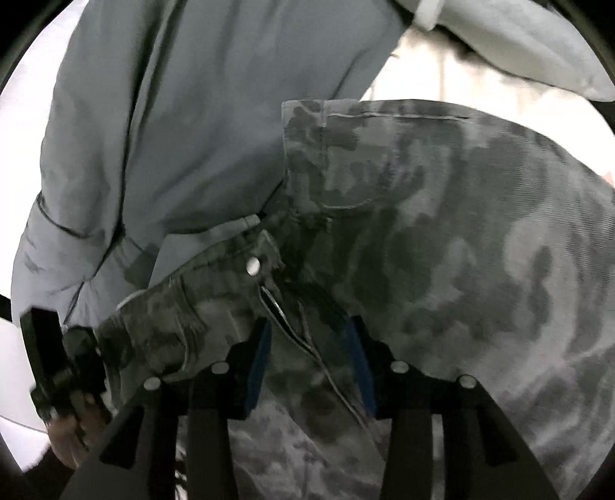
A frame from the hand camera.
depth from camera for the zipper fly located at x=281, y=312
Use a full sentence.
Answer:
The zipper fly located at x=281, y=312 has a depth from the camera of 20.6 cm.
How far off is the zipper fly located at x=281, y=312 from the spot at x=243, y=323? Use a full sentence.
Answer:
The spot at x=243, y=323 and the zipper fly located at x=281, y=312 are 3.9 cm apart.
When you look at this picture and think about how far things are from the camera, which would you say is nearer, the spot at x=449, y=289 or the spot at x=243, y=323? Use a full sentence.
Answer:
In the comparison between the spot at x=449, y=289 and the spot at x=243, y=323, the closer to the camera is the spot at x=449, y=289.
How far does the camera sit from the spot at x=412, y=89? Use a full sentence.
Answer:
In camera coordinates, the spot at x=412, y=89 has a depth of 16.5 cm.
